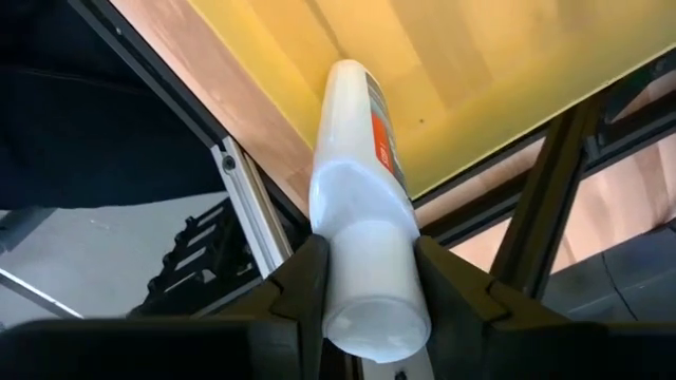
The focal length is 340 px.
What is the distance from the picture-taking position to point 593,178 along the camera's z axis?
29.5 centimetres

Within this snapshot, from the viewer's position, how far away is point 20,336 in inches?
1.37

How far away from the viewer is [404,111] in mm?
256

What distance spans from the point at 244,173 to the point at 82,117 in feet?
1.100

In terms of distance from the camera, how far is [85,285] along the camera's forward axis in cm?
139.0

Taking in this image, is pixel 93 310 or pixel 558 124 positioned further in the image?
pixel 93 310

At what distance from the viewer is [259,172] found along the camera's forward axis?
276 millimetres

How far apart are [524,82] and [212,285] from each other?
321mm

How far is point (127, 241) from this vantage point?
1277 millimetres

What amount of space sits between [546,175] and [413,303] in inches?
6.33

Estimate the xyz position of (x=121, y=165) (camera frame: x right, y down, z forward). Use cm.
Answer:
(-30.2, -3.7, 47.7)

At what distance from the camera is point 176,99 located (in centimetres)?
24.2

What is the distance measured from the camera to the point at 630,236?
13.07 inches

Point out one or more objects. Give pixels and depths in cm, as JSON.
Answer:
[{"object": "white tube", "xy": [359, 190], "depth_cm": 10.3}]

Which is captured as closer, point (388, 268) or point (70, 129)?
point (388, 268)

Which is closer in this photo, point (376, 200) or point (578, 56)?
point (376, 200)

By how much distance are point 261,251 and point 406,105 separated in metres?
0.147

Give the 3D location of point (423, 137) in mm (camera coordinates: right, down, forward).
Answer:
(65, -41, 265)
